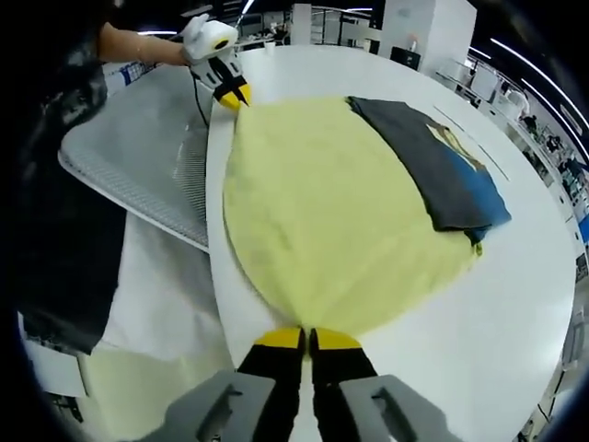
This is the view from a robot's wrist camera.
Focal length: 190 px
Tell me the distance from the viewpoint to point <290, 276>. A rough figure will do. Answer: 135 millimeters or so.
Tell me the distance from the viewpoint to point <280, 98>. A rough figure will do. Answer: 298 millimeters or so.
Tell me the distance from the viewpoint to point <423, 222>. A rough figure will do. Answer: 169 millimeters or so.
